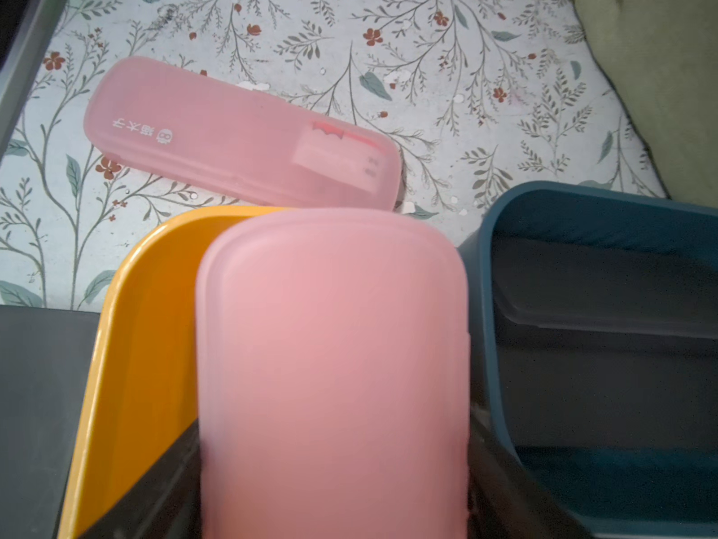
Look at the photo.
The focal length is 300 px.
How much depth separates the surface at (122,366) from the surface at (512,402), in inches? 2.7 inches
How much depth separates the surface at (196,222) from the surface at (14,46), in inches? 2.3 inches
How much depth separates the surface at (35,474) from the surface at (116,132), in inches? 1.8 inches
Please report the distance between the lens and the surface at (232,53). Answer in inches. 9.5 inches
Taking depth into account, what's the distance between the surface at (35,474) and the surface at (116,132), in inches? 7.2 inches
